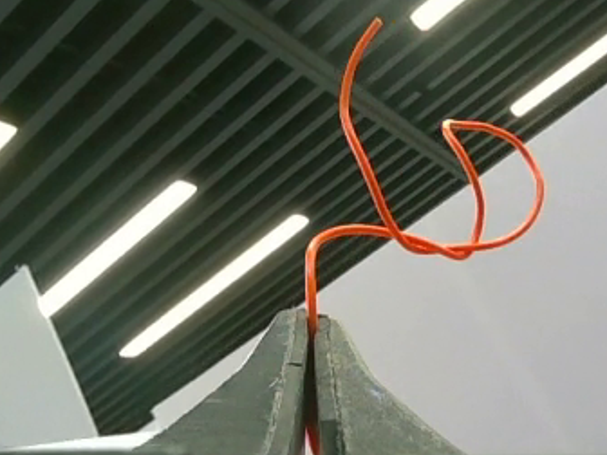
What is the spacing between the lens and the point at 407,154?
3.058 m

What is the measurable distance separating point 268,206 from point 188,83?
953 mm

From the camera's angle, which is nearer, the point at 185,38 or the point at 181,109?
the point at 185,38

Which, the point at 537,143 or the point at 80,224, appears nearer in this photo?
the point at 537,143

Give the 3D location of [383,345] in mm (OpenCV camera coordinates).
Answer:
(79, 116, 693)

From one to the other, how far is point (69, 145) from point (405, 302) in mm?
1627

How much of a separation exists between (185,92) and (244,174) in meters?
0.616

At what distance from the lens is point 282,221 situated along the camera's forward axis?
306.8 centimetres

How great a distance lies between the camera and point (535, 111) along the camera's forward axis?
317.6cm

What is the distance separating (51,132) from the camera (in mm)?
2103

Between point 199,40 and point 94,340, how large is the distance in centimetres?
168.6

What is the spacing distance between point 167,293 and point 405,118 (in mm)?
1301

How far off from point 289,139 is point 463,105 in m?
0.779

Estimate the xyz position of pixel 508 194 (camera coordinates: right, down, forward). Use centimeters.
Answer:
(19.1, -3.1, 65.5)

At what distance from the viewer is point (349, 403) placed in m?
0.093

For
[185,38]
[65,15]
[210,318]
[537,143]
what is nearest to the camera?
[537,143]

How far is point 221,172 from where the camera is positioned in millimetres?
2557

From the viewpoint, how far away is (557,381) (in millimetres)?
605

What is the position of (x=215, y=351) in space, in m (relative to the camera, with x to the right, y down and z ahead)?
(-0.458, 0.652, 3.731)

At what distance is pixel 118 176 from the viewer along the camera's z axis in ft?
7.724

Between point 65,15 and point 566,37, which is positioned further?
point 566,37

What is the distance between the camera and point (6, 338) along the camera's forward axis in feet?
2.999

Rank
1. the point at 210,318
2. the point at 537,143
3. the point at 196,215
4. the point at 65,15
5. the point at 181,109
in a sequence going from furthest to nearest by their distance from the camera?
the point at 210,318 > the point at 196,215 > the point at 181,109 > the point at 65,15 > the point at 537,143
